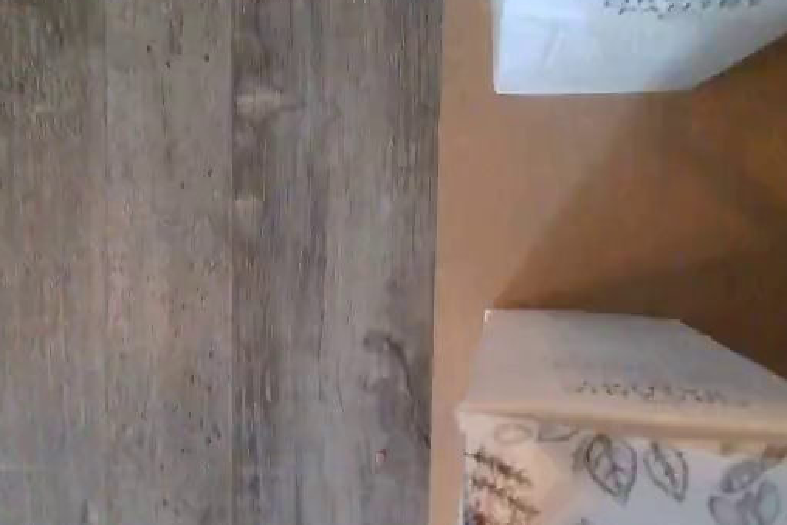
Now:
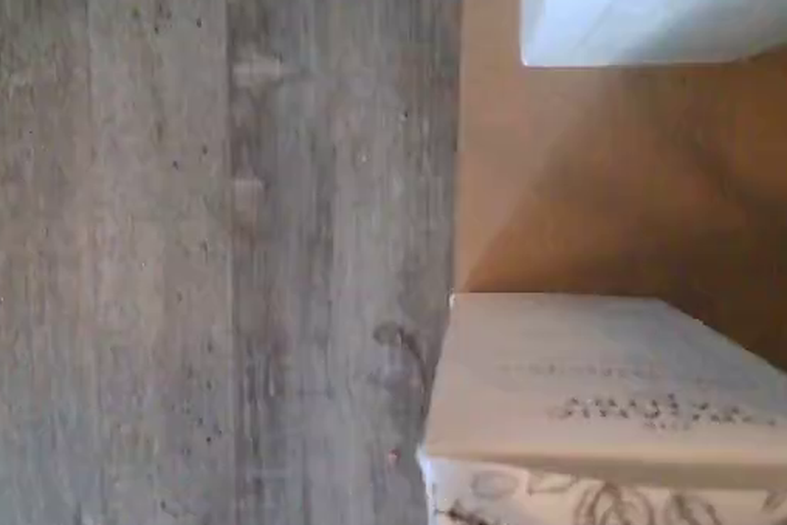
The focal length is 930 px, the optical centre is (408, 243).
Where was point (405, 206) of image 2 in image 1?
[392, 225]
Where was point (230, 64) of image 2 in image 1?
[234, 95]
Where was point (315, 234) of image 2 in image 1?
[309, 250]
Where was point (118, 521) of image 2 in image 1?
[122, 517]
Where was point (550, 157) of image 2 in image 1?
[520, 175]
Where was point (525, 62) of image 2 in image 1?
[498, 91]
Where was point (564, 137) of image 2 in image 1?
[532, 157]
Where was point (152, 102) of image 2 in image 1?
[162, 129]
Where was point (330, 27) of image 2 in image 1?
[325, 62]
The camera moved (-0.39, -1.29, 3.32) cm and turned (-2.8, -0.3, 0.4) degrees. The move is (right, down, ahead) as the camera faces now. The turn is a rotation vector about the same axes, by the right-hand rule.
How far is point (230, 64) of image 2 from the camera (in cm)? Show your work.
Match in image 1: (234, 95)
Lens distortion: small
Without the rotation = (234, 95) rotated by (2.8, 0.3, -0.4) degrees = (236, 49)
Disparity in y = 49 - 64 = -15 px
Pixels from centre = 49 - 243 = -194 px
Depth = (focal length * move down - pixels from centre * move ahead) / disparity = (930 * (-1.29) - (-194) * 3.32) / (-15) = (-1199.7 - (-644.08)) / (-15) = -555.62 / (-15) = 37.0 cm
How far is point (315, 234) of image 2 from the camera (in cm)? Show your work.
Match in image 1: (309, 250)
Lens distortion: small
Without the rotation = (309, 250) rotated by (2.8, 0.3, -0.4) degrees = (314, 205)
Disparity in y = 205 - 234 = -29 px
Pixels from centre = 205 - 243 = -38 px
Depth = (focal length * move down - pixels from centre * move ahead) / disparity = (930 * (-1.29) - (-38) * 3.32) / (-29) = (-1199.7 - (-126.16)) / (-29) = -1073.54 / (-29) = 37.0 cm
